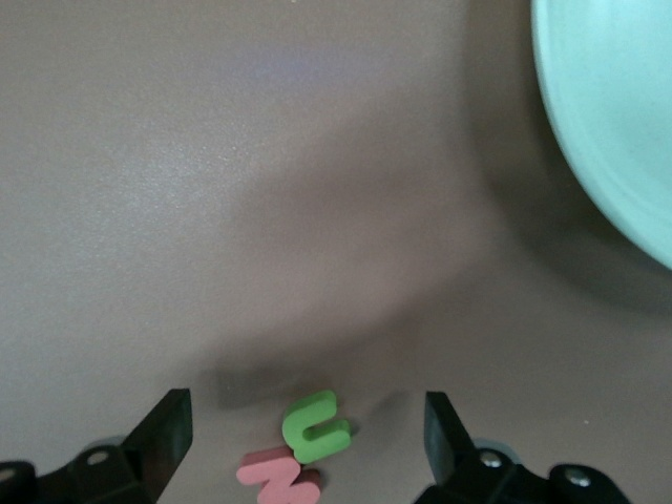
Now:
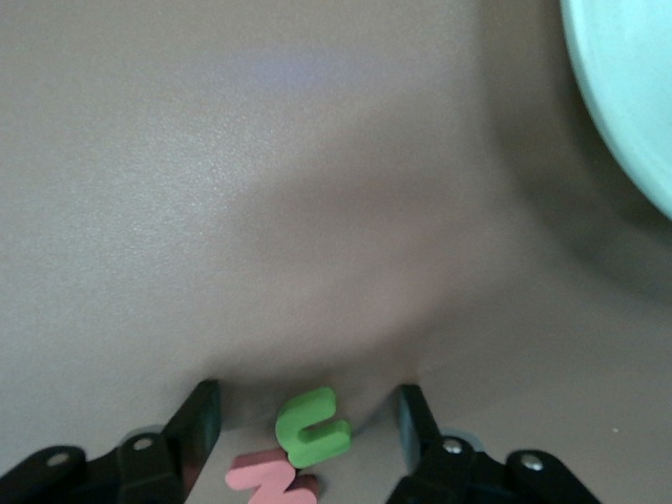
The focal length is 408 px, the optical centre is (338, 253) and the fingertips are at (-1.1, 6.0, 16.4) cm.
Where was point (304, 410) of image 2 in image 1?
[308, 411]
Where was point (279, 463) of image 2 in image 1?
[286, 460]
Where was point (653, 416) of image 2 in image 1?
[620, 409]
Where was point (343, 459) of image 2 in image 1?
[344, 454]
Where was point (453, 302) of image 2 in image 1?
[433, 297]
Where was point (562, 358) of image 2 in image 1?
[537, 356]
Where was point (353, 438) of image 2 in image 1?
[352, 435]
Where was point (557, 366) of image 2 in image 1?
[532, 364]
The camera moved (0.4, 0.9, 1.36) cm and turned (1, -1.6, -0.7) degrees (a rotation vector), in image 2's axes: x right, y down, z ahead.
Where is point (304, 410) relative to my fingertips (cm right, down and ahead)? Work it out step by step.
In image 1: (308, 411)
Lens distortion: small, but the parallax is too slight for a reliable depth
Depth ≈ 14.7 cm
Right of the camera = (x - centre x) * depth / focal length = (304 - 338) * 14.7 / 408 = -1.2 cm
Down from the camera = (y - centre y) * depth / focal length = (410 - 253) * 14.7 / 408 = 5.7 cm
From the fingertips = (right, down, depth) - fingertips = (-1.2, 5.7, 14.7) - (-1.1, 6.0, 16.4) = (-0.1, -0.3, -1.7) cm
Would closing now pinch that exact spot? yes
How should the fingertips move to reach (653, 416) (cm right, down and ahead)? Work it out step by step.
In image 1: (620, 409)
Lens distortion: small
Corrected for the turn = (620, 409) rotated by (-1, 1.6, 0.7) degrees = (637, 424)
Disparity in x = 637 - 653 = -16 px
Pixels from centre = 637 - 338 = 299 px
Depth = (focal length * move right - pixels from centre * move ahead) / disparity = (408 * 0.4 - 299 * 1.36) / (-16) = (163.2 - 406.64) / (-16) = -243.44 / (-16) = 15.2 cm
Right of the camera ≈ 11.9 cm
Down from the camera ≈ 6.1 cm
From the fingertips = (right, down, depth) - fingertips = (11.9, 6.1, 15.2) - (-1.1, 6.0, 16.4) = (13.0, 0.1, -1.2) cm
Would closing now pinch that exact spot? no
